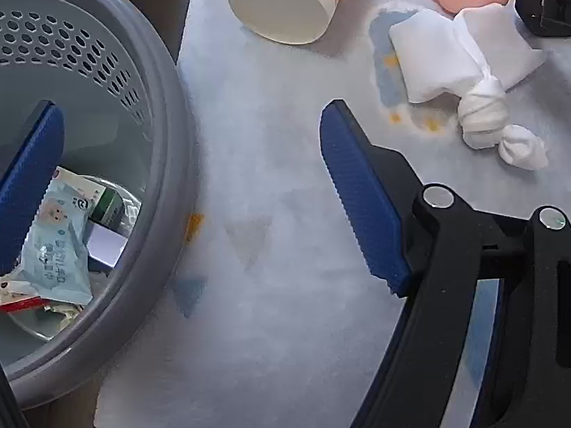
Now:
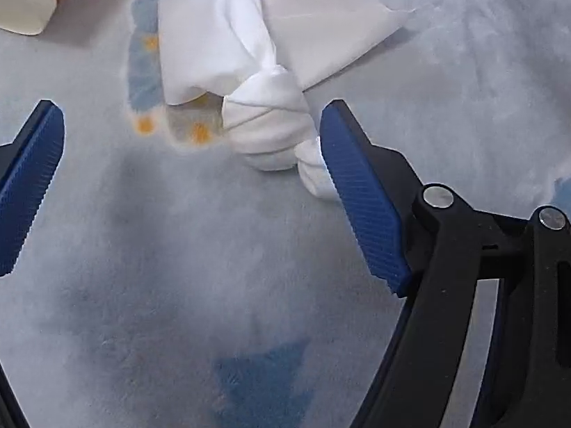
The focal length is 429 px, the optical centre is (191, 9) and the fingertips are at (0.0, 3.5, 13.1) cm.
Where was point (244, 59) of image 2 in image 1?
[476, 69]
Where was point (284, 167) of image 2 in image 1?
[491, 144]
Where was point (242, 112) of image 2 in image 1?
[477, 103]
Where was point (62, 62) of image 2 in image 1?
[325, 69]
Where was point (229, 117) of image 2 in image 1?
[467, 107]
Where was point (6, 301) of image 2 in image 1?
[296, 259]
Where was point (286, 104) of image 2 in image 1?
[503, 99]
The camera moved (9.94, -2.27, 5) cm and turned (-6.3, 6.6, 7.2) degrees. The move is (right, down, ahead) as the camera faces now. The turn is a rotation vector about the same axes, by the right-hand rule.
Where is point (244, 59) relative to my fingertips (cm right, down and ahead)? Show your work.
Same point in image 1: (476, 69)
Lens distortion: too large to triangulate
Depth by eye ≈ 13.7 cm
Right of the camera = (x - centre x) × depth / focal length = (244 - 191) × 13.7 / 429 = 1.7 cm
Down from the camera = (y - centre y) × depth / focal length = (59 - 9) × 13.7 / 429 = 1.6 cm
From the fingertips = (right, down, depth) - fingertips = (1.7, 1.6, 13.7) - (0.0, 3.5, 13.1) = (1.7, -1.9, 0.6) cm
Is that point where the fingertips would close? maybe
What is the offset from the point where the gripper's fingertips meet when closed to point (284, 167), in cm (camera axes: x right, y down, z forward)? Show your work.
Same point in image 1: (491, 144)
Lens distortion: too large to triangulate
Depth by eye ≈ 12.9 cm
Right of the camera ≈ 3.0 cm
Down from the camera ≈ 5.1 cm
From the fingertips = (right, down, depth) - fingertips = (3.0, 5.1, 12.9) - (0.0, 3.5, 13.1) = (3.0, 1.6, -0.2) cm
Is that point where the fingertips would close? maybe
